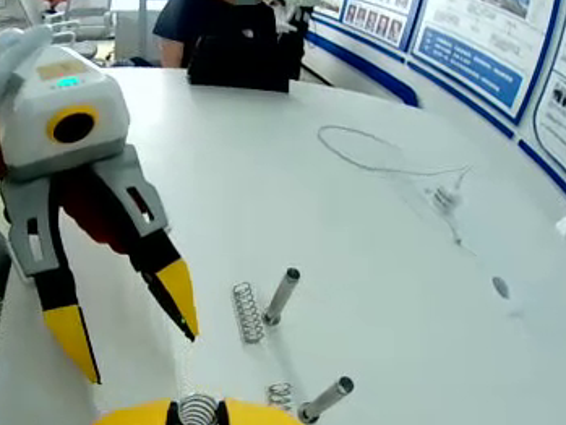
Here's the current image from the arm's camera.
In this image, the depth of point <406, 49> is roughly 2.664 m.
The scene depth at point <132, 417> is 0.074 m.
Of point <171, 44> and point <200, 201>, the one sitting further away is point <171, 44>.
From the lens, point <184, 12> is about 0.911 m away.
The distance separating point <132, 417> and point <200, 201> is roughly 0.305 m.
As for point <391, 307> and point <349, 93>, the farther away is point <349, 93>.
